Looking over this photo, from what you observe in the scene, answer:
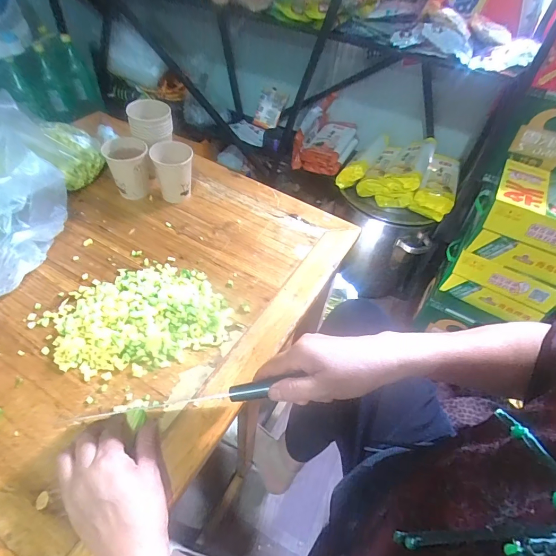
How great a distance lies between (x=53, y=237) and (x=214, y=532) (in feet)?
2.549

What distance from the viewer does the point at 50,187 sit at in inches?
22.49

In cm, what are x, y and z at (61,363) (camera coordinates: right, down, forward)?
(-26.7, 10.5, 45.0)

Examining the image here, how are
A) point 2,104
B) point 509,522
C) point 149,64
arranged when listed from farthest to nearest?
point 149,64, point 2,104, point 509,522

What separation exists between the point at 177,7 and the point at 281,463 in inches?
56.13

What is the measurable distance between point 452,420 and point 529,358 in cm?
19.8

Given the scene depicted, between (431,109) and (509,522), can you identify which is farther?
(431,109)

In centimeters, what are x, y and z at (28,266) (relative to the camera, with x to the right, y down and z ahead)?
(-36.4, -1.7, 53.2)

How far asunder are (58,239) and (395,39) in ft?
3.042

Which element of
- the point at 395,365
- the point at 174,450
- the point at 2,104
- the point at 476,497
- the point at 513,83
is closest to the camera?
the point at 476,497

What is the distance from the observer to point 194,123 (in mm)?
1363

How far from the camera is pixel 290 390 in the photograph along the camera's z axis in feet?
1.132

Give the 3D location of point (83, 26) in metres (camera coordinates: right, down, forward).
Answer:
(-0.717, -0.926, 1.343)

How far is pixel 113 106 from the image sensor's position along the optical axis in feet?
4.775

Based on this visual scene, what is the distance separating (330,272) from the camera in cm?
60.1

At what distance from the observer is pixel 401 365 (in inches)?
13.49

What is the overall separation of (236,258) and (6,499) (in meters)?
0.400

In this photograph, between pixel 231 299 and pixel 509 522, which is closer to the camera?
pixel 509 522

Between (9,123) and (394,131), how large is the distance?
3.986ft

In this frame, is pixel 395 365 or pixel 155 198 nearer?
pixel 395 365

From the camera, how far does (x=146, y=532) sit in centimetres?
31.1

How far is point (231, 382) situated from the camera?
458 mm

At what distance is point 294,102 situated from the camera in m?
1.329
